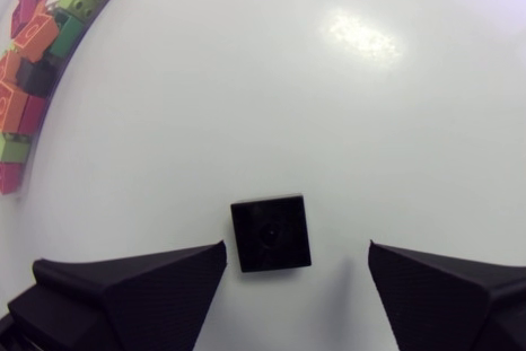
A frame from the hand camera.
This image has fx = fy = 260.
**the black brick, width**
about 3.2 cm

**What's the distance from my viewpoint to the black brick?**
about 11.0 cm

